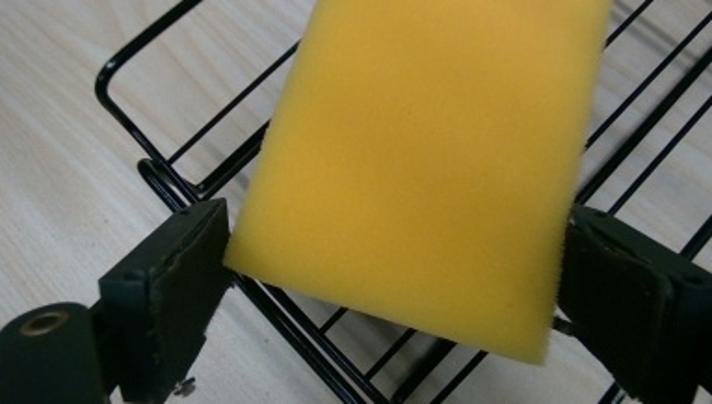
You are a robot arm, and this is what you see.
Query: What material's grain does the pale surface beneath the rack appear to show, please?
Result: Wood
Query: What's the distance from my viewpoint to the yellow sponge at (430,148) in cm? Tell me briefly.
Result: About 8.9 centimeters.
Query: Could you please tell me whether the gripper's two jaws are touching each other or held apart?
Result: Held apart
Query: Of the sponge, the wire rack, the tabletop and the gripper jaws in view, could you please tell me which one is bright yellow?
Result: Sponge
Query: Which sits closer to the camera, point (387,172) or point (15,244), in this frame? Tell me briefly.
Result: The closer one is point (387,172).
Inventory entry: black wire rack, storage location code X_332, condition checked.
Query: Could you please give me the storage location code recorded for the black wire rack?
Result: X_332
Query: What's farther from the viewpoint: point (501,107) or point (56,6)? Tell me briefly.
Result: I think point (56,6).
